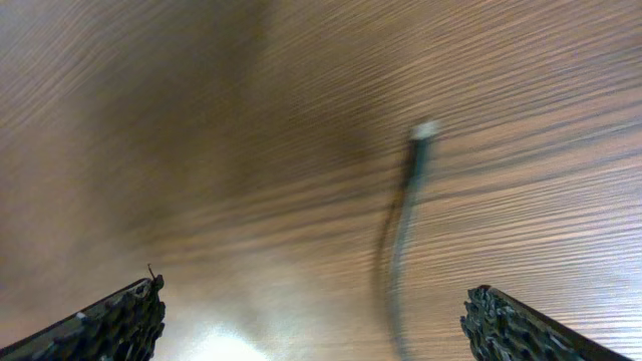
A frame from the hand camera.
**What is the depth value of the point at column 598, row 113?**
13.5 cm or so.

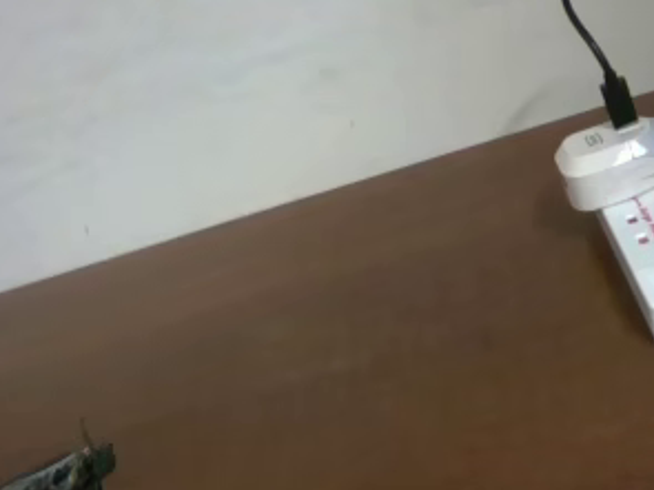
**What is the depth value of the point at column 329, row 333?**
46.4 cm or so.

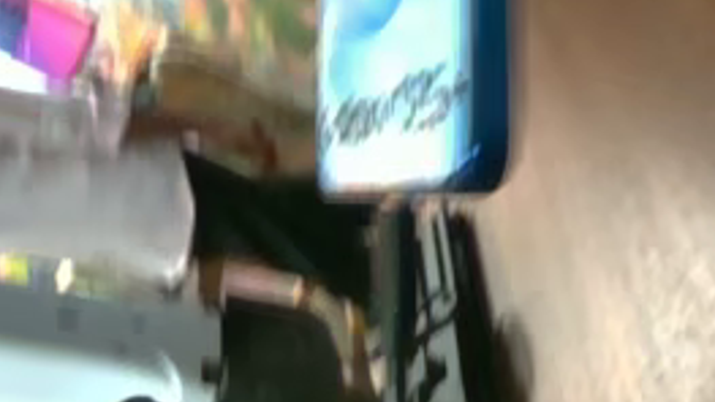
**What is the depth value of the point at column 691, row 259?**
41.2 cm or so.

